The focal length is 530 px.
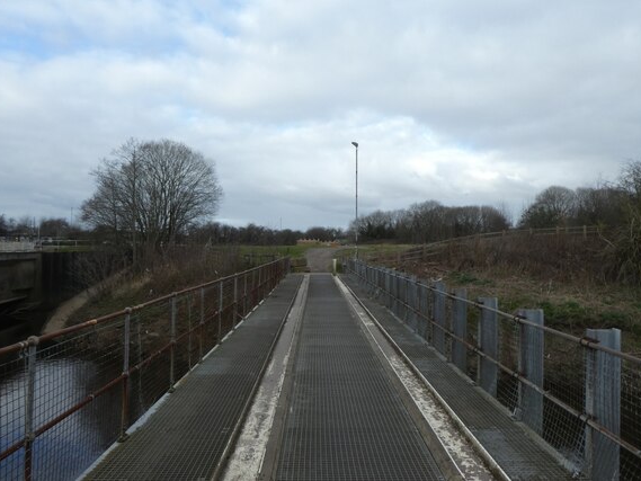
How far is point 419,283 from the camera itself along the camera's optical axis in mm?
10868

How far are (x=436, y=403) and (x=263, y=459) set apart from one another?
236cm

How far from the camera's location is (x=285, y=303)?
58.1 ft

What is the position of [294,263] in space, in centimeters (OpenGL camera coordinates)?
(-269, -235, -5578)

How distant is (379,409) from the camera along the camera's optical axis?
586cm

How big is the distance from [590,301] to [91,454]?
19023mm

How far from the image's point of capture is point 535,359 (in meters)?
5.14

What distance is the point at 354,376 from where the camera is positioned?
7.41 meters

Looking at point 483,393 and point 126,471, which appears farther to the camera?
point 483,393

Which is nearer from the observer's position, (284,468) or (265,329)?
(284,468)

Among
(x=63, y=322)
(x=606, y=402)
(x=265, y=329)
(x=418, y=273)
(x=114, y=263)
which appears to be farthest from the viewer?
(x=114, y=263)

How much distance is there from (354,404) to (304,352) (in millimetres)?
3349

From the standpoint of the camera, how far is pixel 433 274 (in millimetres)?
30190

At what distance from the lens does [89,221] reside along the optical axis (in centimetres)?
5436

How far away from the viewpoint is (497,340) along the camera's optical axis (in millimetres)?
6392

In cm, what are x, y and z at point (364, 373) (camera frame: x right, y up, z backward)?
(63, -190, -763)

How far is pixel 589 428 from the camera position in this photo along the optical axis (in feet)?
12.9

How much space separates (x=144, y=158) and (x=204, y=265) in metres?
31.1

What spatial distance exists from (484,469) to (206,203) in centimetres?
6074

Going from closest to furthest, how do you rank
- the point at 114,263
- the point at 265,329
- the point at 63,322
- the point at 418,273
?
the point at 265,329 → the point at 418,273 → the point at 63,322 → the point at 114,263

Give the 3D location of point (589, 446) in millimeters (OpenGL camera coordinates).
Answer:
(1994, -1527, -3921)

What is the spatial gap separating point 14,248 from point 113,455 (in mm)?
54036
